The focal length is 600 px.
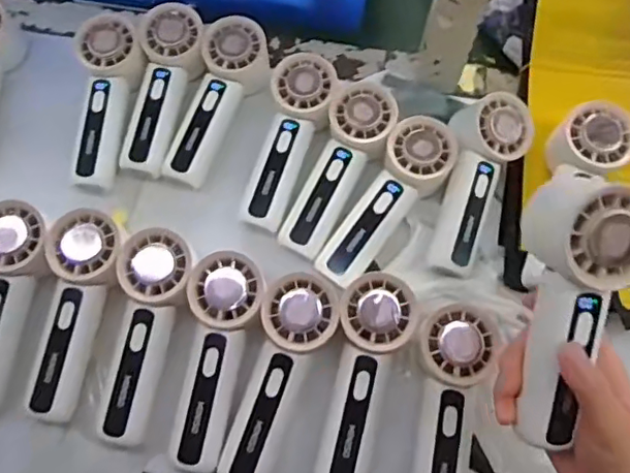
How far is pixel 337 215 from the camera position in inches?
20.12

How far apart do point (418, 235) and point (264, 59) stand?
0.709 ft

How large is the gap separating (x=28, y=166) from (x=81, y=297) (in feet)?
0.606

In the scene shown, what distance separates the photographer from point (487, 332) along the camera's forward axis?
0.452 m

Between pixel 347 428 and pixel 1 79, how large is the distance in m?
0.447

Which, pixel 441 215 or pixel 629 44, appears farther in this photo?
pixel 629 44

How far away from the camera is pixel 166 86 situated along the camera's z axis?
528 millimetres

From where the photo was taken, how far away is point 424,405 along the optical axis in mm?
470

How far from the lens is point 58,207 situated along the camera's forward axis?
59.3 centimetres

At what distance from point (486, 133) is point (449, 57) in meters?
0.082

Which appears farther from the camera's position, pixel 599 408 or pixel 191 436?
pixel 191 436

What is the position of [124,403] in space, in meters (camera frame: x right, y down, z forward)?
(-0.143, 0.125, 0.456)

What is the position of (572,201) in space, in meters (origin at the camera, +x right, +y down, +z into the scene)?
(0.141, -0.019, 0.330)

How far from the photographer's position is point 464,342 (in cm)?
44.9

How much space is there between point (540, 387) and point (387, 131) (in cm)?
24.0

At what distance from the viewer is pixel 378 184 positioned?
50.4 centimetres

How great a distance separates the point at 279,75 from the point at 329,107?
0.179ft

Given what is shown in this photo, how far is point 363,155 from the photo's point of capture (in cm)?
51.5

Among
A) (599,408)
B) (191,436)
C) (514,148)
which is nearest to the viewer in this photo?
(599,408)

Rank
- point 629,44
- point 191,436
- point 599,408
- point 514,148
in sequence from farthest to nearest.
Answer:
point 629,44, point 514,148, point 191,436, point 599,408

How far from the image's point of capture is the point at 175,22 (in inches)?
20.85

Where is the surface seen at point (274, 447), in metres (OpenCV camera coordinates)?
(-0.031, 0.160, 0.466)
